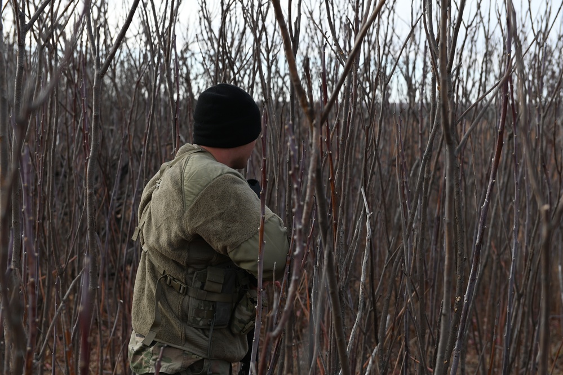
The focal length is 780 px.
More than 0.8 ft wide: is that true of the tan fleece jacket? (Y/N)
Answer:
Y
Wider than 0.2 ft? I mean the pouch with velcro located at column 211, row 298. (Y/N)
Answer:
Y
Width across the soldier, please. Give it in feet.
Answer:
approx. 1.6 ft
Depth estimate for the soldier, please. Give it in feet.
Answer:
approx. 8.2 ft
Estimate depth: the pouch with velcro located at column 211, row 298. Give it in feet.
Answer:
approx. 8.3 ft
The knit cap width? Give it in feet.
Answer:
approx. 0.7 ft
